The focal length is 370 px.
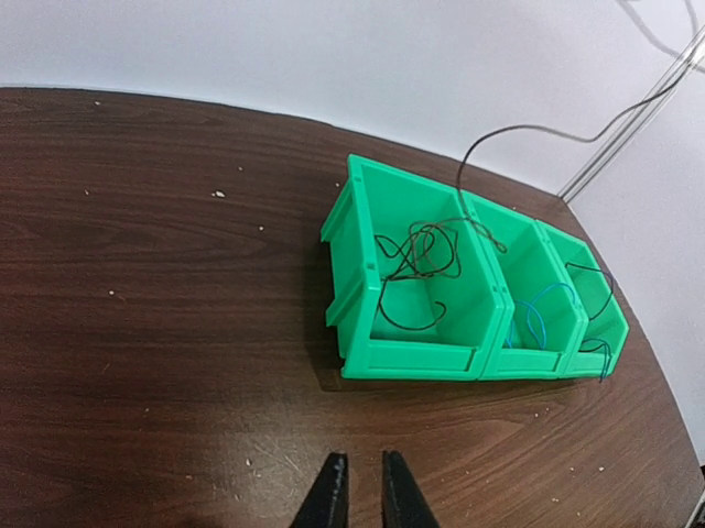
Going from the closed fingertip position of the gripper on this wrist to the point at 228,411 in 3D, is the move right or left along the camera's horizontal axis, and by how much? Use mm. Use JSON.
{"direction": "left", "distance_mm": 88}

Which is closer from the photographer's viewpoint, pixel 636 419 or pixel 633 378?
pixel 636 419

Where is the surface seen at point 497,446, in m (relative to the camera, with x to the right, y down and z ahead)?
(0.120, 0.152, 0.291)

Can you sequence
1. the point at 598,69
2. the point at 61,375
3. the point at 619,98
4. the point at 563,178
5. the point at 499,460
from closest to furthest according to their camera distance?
1. the point at 61,375
2. the point at 499,460
3. the point at 598,69
4. the point at 619,98
5. the point at 563,178

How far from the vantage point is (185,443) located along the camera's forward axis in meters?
0.20

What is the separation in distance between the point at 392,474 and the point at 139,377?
199mm

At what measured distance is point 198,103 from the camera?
1.315ft

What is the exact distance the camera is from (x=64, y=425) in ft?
0.53

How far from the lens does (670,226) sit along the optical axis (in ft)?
1.91

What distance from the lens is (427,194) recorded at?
1.144 ft

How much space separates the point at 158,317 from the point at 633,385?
0.62 m

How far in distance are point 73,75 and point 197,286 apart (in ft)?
1.24

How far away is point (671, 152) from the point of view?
1.873 feet

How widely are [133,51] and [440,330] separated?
489 mm

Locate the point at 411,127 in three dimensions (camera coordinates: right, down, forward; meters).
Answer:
(0.080, -0.242, 0.570)

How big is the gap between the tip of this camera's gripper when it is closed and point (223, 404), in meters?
0.16

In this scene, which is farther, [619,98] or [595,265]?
[619,98]

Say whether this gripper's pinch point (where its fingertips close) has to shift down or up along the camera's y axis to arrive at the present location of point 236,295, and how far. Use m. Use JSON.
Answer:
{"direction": "up", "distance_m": 0.037}

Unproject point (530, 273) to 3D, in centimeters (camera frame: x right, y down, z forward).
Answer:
(19.1, -0.2, 39.2)

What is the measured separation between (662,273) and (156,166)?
87.4 centimetres

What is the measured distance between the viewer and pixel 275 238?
327 millimetres

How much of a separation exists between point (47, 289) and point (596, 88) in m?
0.86

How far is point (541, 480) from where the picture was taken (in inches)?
11.26

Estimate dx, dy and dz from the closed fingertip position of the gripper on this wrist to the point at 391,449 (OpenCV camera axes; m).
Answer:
(0.021, 0.076, 0.160)

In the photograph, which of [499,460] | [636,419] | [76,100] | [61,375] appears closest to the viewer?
[61,375]

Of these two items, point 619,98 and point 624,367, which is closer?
point 624,367

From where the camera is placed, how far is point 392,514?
0.07 meters
